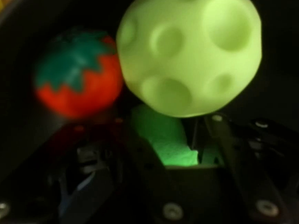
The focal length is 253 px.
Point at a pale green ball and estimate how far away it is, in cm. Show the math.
Position in the image: (189, 45)
Endpoints: (116, 48), (262, 45)
Apparent span = √((262 − 116)² + (48 − 45)²) = 146 px
Real span ≈ 6.0 cm
Depth = focal length × real span / apparent span = 253 × 6.0 / 146 = 10.4 cm
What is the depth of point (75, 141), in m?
0.110
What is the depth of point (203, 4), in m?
0.093
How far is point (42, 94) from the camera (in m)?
0.121
